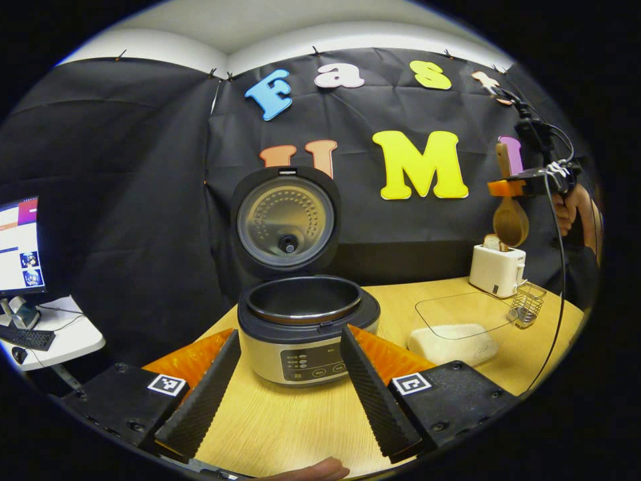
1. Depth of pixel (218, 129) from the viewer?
77.9 cm
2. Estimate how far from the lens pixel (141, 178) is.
56.0 cm
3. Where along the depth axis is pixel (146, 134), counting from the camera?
53.1 cm
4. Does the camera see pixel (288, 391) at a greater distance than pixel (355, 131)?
no
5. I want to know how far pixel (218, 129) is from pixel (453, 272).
122.6 cm
